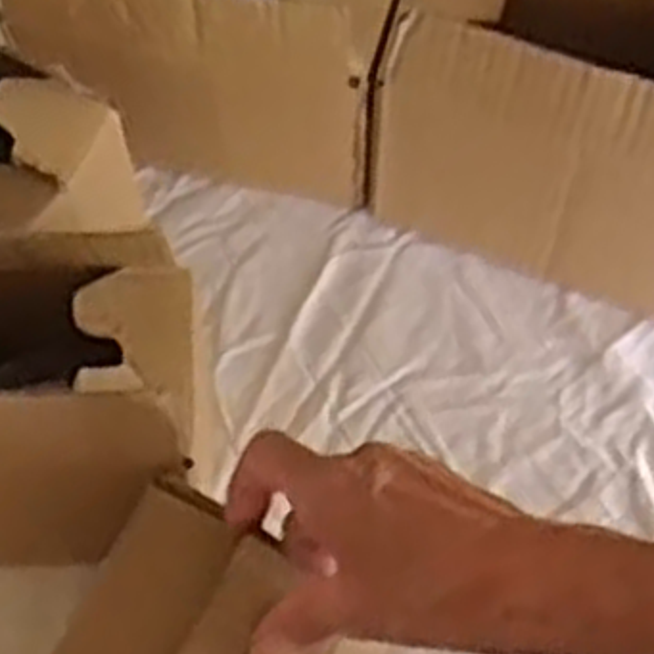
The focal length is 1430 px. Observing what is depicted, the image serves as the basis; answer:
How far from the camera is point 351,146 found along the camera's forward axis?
0.697 m

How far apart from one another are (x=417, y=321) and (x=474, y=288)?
3.4cm

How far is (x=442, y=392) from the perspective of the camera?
2.318 feet

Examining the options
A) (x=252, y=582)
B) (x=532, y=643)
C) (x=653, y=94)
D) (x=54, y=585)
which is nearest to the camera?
(x=532, y=643)

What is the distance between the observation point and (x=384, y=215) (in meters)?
0.744

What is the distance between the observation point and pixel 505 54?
2.004 ft

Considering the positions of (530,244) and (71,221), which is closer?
(71,221)

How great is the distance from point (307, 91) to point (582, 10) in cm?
13.6

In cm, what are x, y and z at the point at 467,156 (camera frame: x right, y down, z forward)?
(6.4, -7.9, 66.7)

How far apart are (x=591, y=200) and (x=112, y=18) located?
236 millimetres

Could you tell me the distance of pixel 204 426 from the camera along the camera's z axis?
705 millimetres

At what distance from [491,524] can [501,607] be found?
31mm

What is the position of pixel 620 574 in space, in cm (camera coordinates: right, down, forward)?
(8.4, 7.1, 42.7)

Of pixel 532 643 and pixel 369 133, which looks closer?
pixel 532 643

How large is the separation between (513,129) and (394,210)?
0.105 meters

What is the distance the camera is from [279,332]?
2.379 ft

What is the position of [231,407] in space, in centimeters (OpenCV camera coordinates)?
(-4.8, 4.0, 70.9)

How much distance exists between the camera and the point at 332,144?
700 millimetres

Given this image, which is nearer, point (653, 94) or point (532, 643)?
point (532, 643)

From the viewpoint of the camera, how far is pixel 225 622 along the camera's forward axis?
522 mm

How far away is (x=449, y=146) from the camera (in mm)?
667

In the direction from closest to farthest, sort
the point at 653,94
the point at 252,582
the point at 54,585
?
the point at 252,582, the point at 653,94, the point at 54,585

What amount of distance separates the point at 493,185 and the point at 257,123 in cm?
11.8
